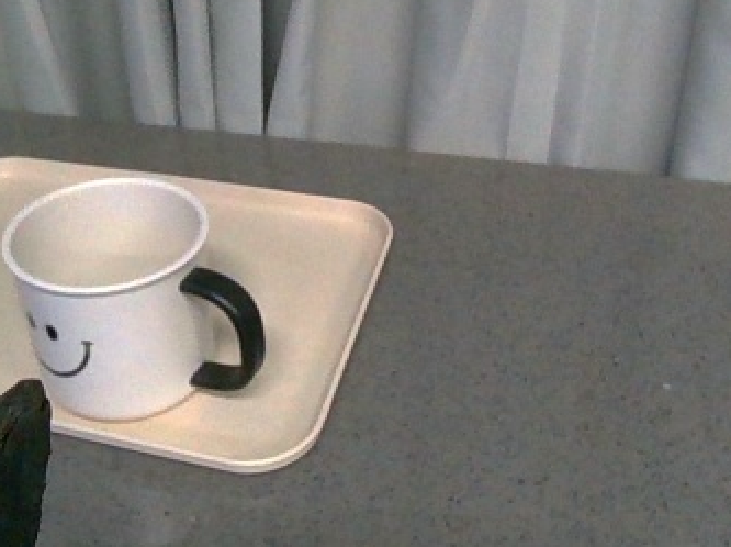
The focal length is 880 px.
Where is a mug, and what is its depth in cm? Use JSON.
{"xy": [104, 249], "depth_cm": 46.7}
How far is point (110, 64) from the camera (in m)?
0.705
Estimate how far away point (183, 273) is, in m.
0.400
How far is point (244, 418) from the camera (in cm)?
42.7
